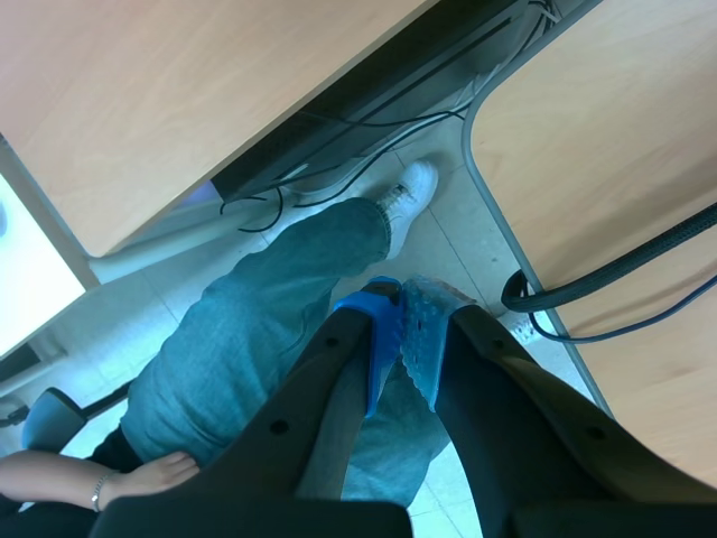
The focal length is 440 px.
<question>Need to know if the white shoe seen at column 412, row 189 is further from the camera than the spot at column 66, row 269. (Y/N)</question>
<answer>Y.</answer>
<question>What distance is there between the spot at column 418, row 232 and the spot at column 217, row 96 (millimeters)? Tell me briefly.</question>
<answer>About 796 mm apart.</answer>
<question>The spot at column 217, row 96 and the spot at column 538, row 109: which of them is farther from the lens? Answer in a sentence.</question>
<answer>The spot at column 217, row 96 is farther.</answer>
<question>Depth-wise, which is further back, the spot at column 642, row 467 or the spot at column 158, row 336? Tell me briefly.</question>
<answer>Probably the spot at column 158, row 336.</answer>
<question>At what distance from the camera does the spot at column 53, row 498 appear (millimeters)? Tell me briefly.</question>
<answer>Approximately 699 mm.</answer>
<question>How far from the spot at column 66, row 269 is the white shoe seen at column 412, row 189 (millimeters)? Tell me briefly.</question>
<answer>Just about 743 mm.</answer>
